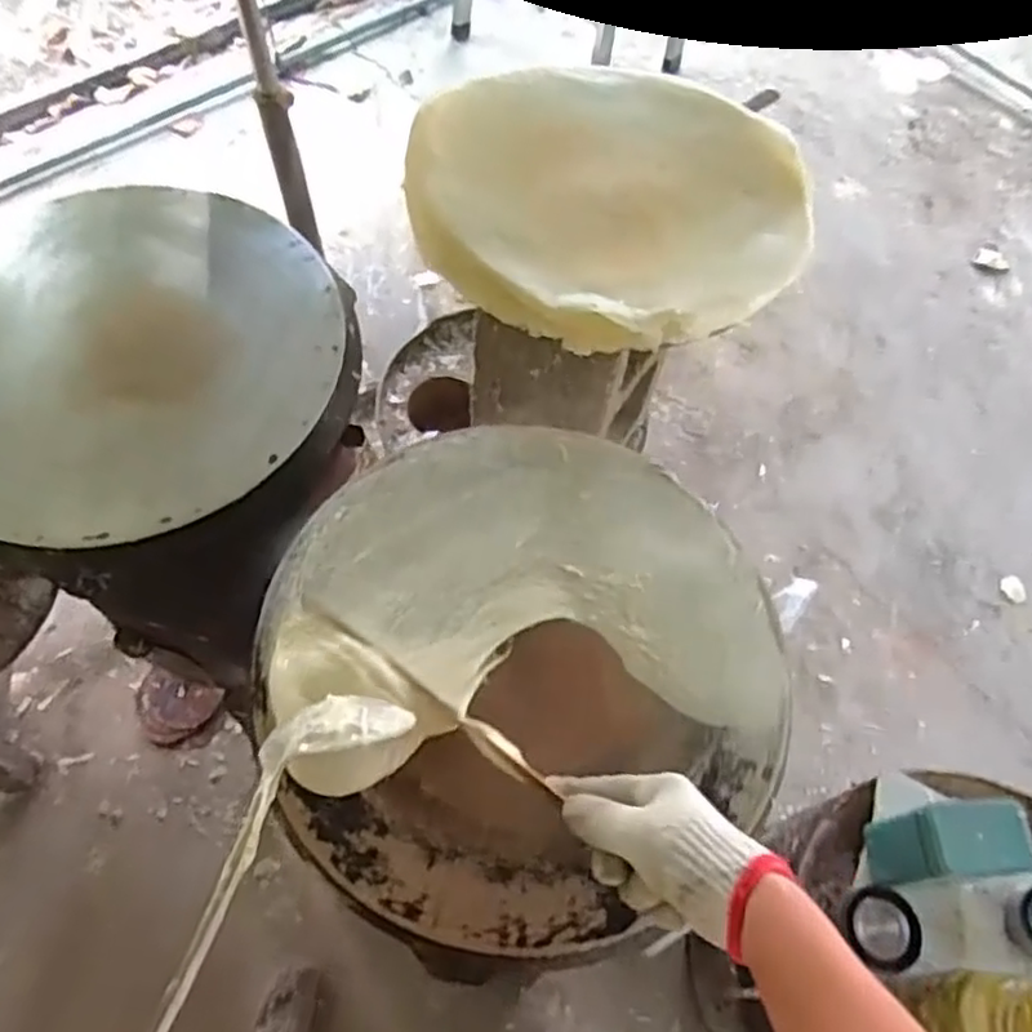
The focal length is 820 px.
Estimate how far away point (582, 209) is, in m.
0.765
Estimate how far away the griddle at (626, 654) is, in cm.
60.4
